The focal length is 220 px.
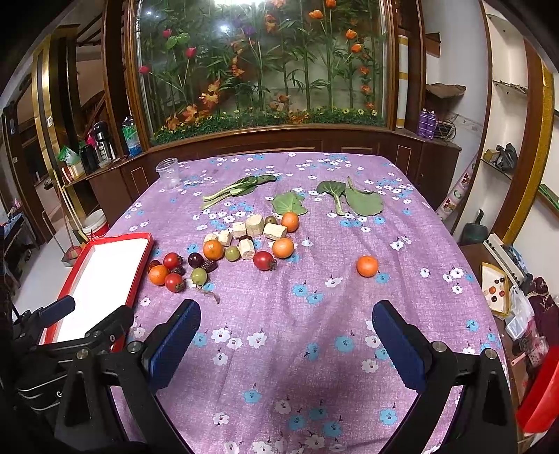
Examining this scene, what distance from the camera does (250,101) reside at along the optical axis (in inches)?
47.84

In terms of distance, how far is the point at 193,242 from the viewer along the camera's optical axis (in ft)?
1.328

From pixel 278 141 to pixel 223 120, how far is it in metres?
0.420

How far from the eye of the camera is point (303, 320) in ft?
0.882

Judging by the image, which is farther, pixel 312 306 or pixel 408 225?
pixel 408 225

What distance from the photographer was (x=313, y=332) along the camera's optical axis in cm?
25.4

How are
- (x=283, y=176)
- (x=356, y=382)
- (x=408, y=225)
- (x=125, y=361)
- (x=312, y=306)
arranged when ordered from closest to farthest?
(x=125, y=361)
(x=356, y=382)
(x=312, y=306)
(x=408, y=225)
(x=283, y=176)

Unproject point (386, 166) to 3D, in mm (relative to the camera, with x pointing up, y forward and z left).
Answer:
(249, 635, -342)

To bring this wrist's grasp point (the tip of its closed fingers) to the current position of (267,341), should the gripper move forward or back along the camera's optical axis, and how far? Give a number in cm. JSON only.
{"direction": "forward", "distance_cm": 12.0}

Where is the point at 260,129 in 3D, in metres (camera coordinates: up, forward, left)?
(0.725, 1.260, 0.164)

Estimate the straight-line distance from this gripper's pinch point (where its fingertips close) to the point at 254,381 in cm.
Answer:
15.4

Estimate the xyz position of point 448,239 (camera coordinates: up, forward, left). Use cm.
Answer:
(0.2, 35.8, -34.3)

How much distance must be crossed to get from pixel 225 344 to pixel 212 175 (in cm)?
56.5

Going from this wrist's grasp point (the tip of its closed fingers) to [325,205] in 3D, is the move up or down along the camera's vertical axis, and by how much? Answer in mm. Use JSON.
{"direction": "up", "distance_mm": 117}

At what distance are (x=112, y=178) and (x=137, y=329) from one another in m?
1.567

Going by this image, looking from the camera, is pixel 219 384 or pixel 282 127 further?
pixel 282 127

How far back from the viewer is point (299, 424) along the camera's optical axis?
16.6cm

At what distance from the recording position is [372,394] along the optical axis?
184mm

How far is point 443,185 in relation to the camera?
134.9cm

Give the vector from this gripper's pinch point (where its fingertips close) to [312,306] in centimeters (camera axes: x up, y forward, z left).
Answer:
(-5.4, 15.5, -3.6)

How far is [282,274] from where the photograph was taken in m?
0.330

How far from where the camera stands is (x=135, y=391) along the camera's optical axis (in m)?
0.041

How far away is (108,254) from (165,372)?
47.3 cm

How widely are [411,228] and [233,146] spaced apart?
1.258 meters

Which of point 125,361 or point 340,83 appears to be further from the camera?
point 340,83

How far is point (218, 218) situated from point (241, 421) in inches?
15.68

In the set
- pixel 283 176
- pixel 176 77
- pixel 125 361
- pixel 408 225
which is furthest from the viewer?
pixel 176 77
